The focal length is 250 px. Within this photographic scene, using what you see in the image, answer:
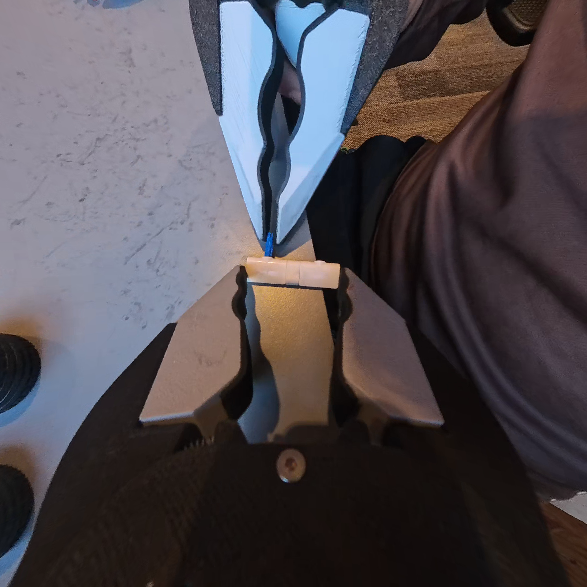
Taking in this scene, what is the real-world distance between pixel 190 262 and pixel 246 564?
0.144m

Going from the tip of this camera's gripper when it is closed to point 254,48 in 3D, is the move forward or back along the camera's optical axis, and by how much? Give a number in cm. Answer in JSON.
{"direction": "back", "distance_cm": 4.3}

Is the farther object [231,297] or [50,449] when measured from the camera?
[50,449]

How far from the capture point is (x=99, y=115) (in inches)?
7.06

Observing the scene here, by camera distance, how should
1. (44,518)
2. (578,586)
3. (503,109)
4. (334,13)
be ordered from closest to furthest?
(44,518), (334,13), (503,109), (578,586)

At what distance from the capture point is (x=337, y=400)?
7.6 cm

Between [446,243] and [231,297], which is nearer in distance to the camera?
[231,297]

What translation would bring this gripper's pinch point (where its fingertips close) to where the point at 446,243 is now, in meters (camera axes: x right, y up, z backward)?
(0.103, 0.019, -0.013)

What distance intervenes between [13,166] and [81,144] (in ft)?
0.152

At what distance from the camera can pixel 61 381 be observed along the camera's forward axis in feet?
0.451

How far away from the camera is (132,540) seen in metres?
0.041

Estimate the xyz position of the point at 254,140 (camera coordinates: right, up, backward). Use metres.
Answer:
(-0.020, 0.076, -0.123)

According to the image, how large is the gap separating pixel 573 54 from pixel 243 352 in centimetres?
21.4

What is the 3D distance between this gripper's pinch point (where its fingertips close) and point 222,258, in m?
0.045

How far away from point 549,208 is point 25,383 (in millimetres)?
282

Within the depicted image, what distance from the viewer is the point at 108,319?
0.479 feet

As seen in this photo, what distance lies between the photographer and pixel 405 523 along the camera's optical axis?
43mm

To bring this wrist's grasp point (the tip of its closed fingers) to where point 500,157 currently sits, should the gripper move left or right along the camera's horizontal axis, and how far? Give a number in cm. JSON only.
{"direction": "right", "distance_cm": 11.9}

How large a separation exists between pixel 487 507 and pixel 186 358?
8.0cm

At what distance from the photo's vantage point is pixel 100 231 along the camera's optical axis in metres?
0.159

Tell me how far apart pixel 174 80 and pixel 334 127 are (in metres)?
0.157

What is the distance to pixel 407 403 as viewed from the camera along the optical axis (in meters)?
0.065

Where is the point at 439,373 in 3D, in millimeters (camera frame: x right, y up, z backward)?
(44, -24, -74)

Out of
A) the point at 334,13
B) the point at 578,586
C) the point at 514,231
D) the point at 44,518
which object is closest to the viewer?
the point at 44,518

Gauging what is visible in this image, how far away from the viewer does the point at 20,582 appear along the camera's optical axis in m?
0.040

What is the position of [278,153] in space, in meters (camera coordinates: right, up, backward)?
(-0.011, 0.099, -0.174)
